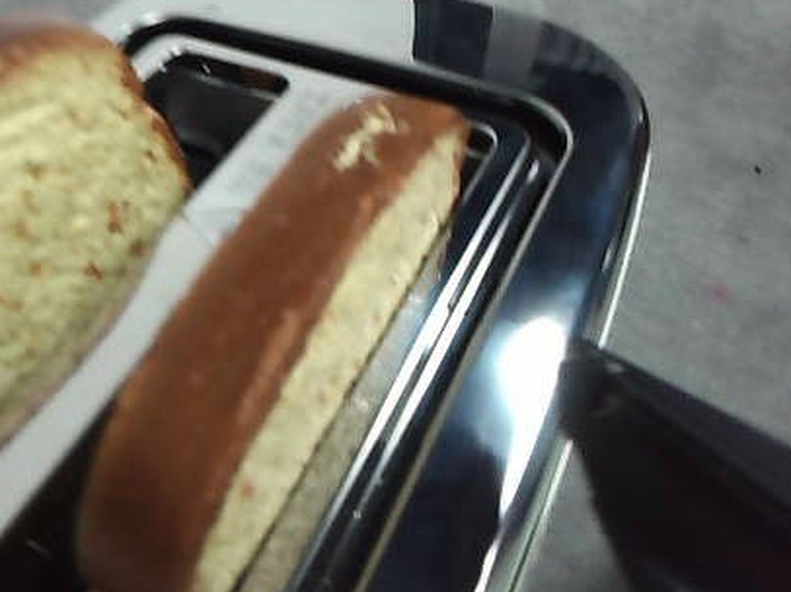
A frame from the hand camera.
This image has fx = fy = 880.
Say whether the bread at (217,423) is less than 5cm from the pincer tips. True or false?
true
